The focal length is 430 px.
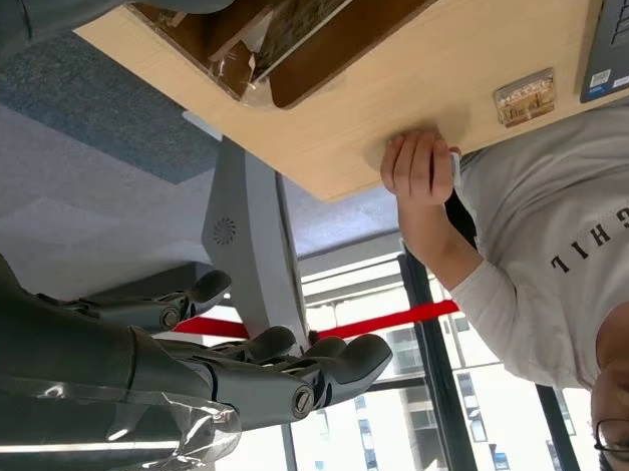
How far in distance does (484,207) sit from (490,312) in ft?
0.783

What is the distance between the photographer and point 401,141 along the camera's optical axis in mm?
528

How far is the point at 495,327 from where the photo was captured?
2.592ft

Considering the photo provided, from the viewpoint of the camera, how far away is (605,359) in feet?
2.291

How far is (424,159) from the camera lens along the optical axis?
505 millimetres

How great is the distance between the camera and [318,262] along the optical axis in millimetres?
3753

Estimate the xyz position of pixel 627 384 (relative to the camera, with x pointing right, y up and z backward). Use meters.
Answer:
(0.429, -0.206, -0.634)

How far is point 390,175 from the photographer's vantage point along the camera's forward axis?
535 millimetres

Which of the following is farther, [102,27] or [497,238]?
[497,238]

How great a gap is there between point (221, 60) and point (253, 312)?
1121mm

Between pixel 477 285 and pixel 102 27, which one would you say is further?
pixel 477 285

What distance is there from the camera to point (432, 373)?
337.1 centimetres

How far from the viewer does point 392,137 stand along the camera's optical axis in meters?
0.542

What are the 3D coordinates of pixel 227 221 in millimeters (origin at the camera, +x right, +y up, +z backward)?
(-286, 44, -1388)

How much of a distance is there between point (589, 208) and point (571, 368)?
0.888 feet

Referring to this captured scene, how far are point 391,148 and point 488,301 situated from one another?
1.292 ft

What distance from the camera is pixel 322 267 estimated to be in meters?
3.737

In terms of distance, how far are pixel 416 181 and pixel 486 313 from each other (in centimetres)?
38.7

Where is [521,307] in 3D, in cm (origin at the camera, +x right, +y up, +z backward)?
(35.7, -12.5, -78.6)

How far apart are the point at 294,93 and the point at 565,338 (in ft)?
2.413
